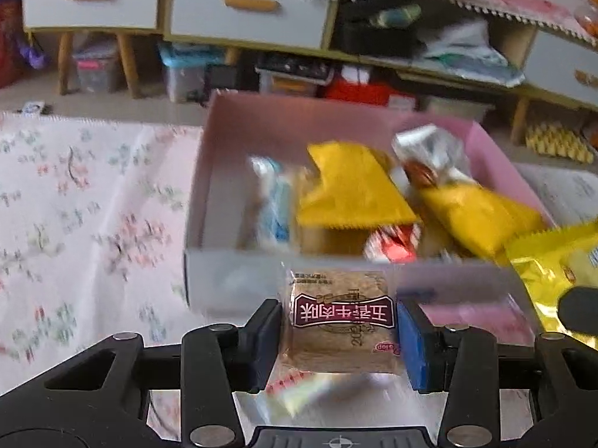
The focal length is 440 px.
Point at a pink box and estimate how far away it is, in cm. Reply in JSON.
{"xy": [225, 278], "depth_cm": 21.4}
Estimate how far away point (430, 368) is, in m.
0.099
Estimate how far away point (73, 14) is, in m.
0.810
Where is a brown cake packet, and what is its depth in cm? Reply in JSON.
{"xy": [339, 326], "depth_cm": 14.2}
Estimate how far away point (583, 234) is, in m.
0.177
